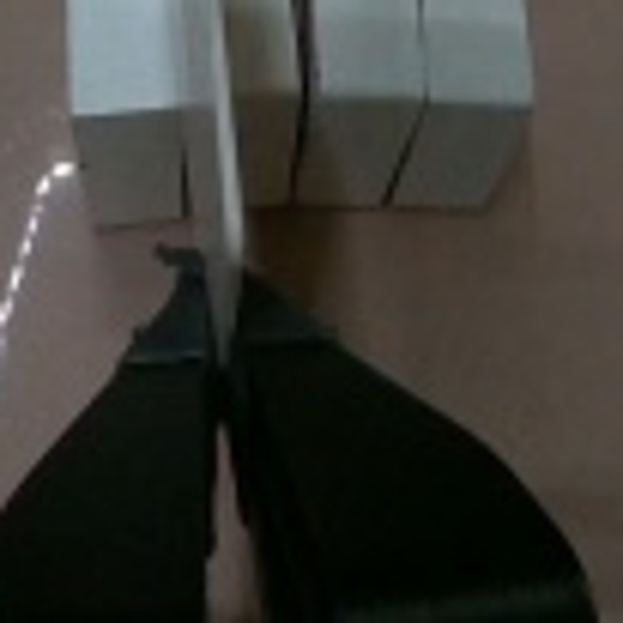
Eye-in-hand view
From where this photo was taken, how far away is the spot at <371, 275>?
20.6cm
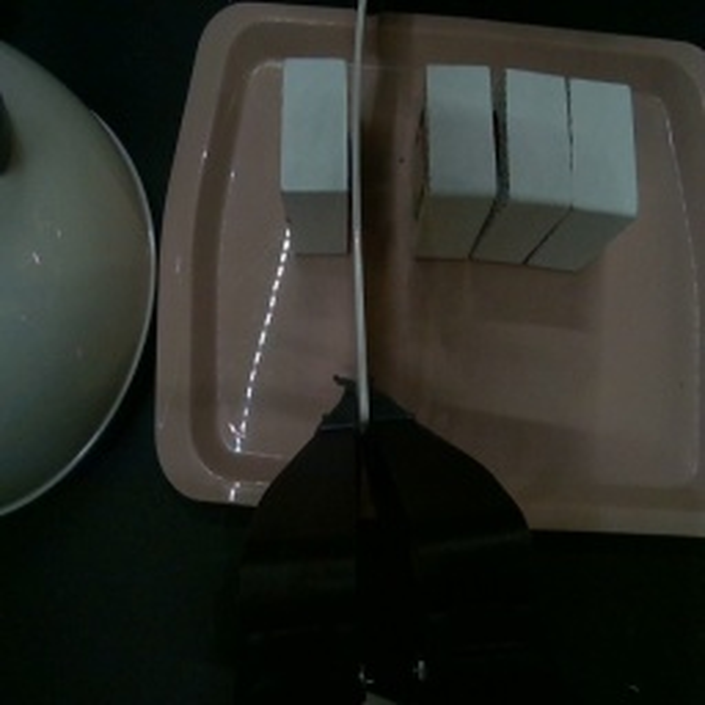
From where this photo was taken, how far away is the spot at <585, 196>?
13.4cm
